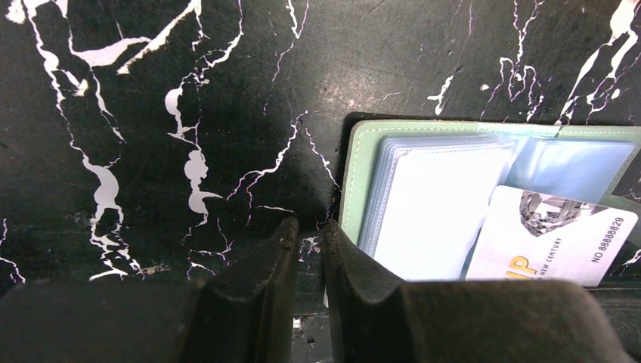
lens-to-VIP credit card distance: 148 mm.
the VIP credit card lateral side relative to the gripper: Right.
